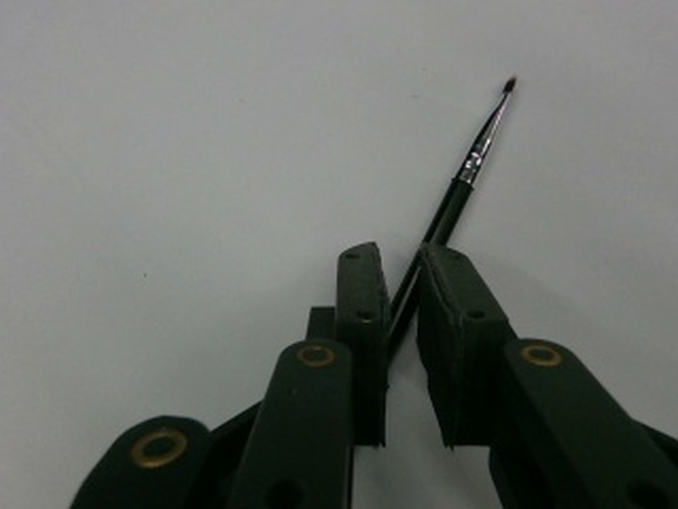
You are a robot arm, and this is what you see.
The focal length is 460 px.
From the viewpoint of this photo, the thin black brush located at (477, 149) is 12cm away.
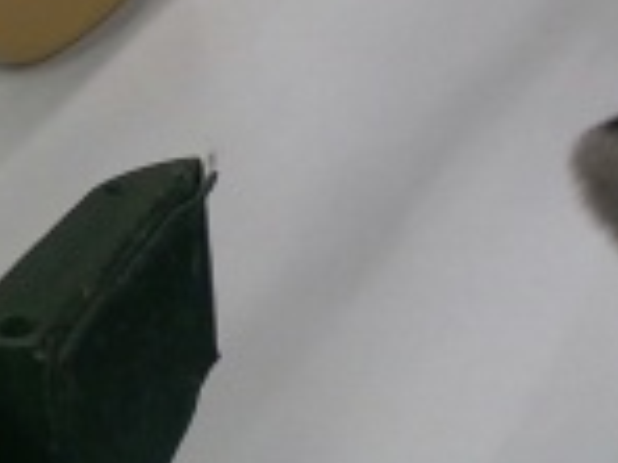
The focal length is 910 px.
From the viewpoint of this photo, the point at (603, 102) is 28cm away.
